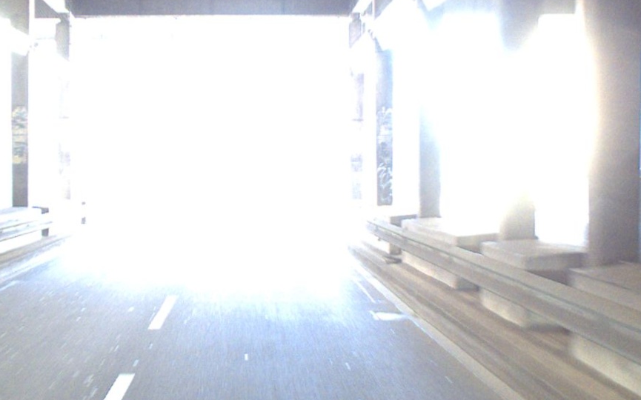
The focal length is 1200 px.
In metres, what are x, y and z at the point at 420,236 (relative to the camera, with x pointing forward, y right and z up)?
(16.62, 1.38, -0.48)

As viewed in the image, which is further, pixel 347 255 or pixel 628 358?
pixel 347 255

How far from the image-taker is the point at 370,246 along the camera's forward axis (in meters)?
22.8

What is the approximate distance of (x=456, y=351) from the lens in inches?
431

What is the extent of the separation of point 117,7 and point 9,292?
675 inches

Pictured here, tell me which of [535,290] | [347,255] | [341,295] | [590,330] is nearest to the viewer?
[590,330]

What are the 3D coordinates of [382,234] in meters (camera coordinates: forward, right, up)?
(21.29, 1.11, -0.58)

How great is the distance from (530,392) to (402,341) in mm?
2864

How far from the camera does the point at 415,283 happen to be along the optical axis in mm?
15361

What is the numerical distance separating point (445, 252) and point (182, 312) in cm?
327

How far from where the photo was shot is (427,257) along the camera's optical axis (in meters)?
15.8

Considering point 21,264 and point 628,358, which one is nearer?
point 628,358

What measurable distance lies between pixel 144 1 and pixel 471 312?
73.4ft

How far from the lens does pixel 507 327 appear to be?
10856 mm

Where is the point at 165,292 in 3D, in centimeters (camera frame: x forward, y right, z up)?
(1604, -208, -119)

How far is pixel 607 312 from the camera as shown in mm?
8037

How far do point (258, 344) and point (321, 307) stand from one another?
3.22 metres

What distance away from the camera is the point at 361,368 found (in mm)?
9851

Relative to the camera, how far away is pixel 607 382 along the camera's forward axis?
8019 millimetres

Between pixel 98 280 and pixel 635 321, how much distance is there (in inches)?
465

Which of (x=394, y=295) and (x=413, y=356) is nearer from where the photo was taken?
(x=413, y=356)

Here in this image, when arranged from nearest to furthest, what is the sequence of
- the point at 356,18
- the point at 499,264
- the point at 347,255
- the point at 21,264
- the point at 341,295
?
1. the point at 499,264
2. the point at 341,295
3. the point at 21,264
4. the point at 347,255
5. the point at 356,18

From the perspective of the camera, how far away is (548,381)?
8.27m
